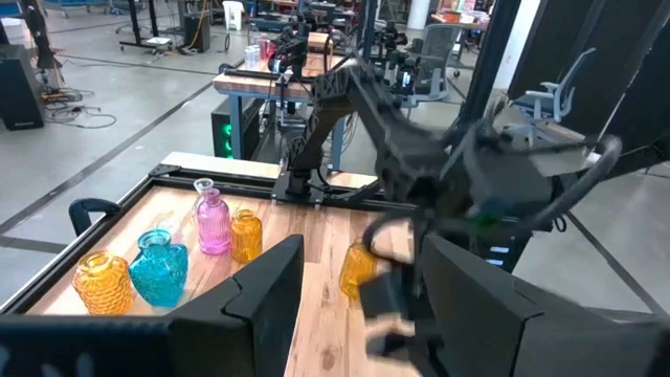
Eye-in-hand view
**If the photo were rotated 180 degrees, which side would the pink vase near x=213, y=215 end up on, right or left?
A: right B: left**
A

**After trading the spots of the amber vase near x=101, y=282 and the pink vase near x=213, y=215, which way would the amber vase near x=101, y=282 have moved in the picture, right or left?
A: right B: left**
A

